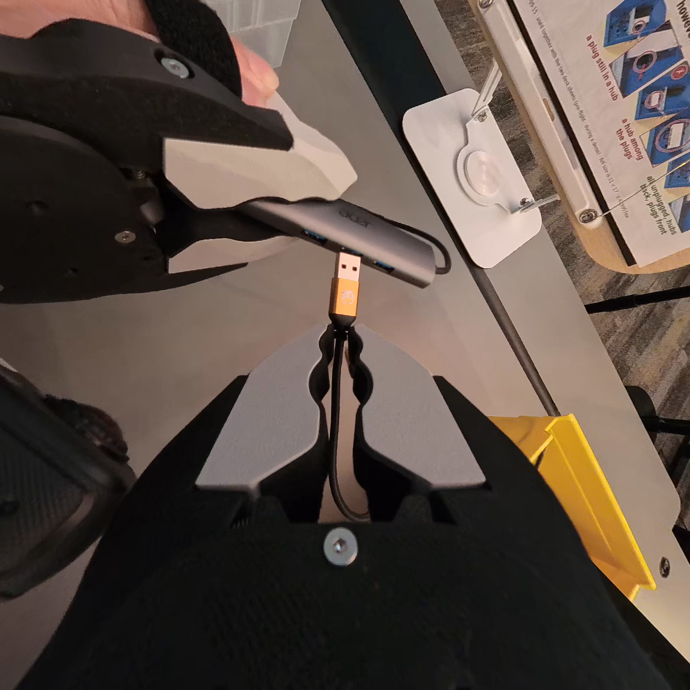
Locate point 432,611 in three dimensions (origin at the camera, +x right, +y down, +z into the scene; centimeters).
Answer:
(1.3, 4.0, 4.3)

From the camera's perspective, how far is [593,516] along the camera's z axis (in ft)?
1.015

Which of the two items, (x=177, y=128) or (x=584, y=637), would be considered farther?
(x=177, y=128)

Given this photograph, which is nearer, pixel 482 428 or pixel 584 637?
pixel 584 637

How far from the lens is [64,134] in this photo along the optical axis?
65 mm

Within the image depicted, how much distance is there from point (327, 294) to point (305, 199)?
0.174 m

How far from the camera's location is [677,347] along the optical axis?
1.936 metres

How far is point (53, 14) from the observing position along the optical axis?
7.1cm

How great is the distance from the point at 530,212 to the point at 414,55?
0.867 ft

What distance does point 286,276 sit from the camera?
0.291 metres

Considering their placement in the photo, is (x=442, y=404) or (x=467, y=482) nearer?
(x=467, y=482)

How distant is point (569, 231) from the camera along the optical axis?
1.642 metres

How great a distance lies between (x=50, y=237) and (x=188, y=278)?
2.30 inches

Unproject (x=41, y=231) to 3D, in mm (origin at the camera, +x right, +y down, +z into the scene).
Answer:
(-84, -32, 81)

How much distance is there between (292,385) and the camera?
0.092m

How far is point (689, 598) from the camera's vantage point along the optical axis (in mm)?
544

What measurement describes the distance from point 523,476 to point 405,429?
28 mm
